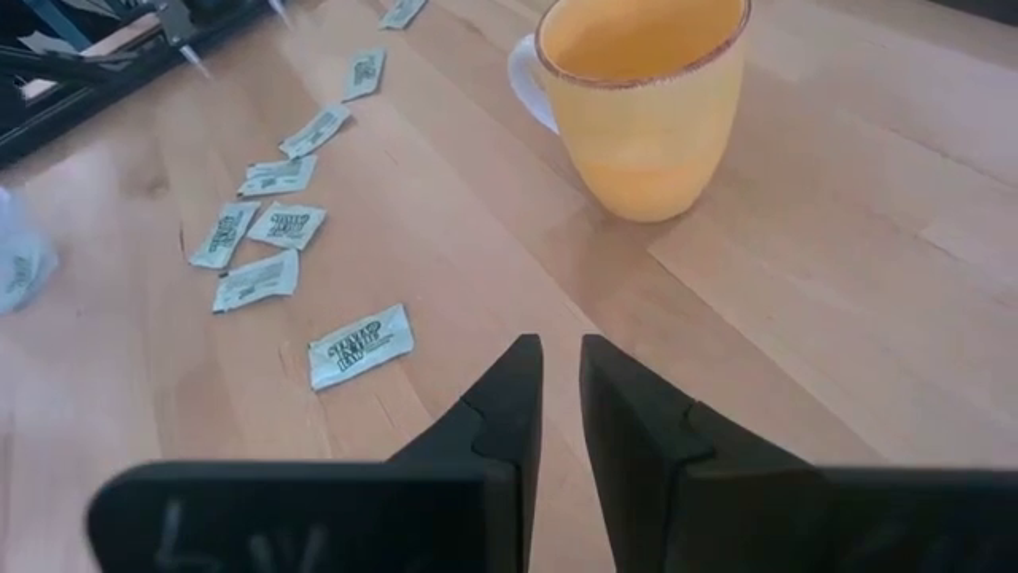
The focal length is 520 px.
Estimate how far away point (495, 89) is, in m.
0.383
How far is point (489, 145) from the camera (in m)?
0.352
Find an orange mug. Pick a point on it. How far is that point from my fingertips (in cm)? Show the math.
Where the fingertips would meet: at (561, 375), depth ≈ 10.9 cm
Orange mug: at (646, 97), depth ≈ 19.8 cm
Forward = object depth - fingertip depth = 19.8 - 10.9 = 8.9 cm
Right of the fingertips ≈ 4.1 cm
Down from the fingertips ≈ -9.1 cm
Total distance = √(forward² + right² + down²) = √(8.9² + 4.1² + (-9.1)²) = 13.4 cm
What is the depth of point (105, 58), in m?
0.548
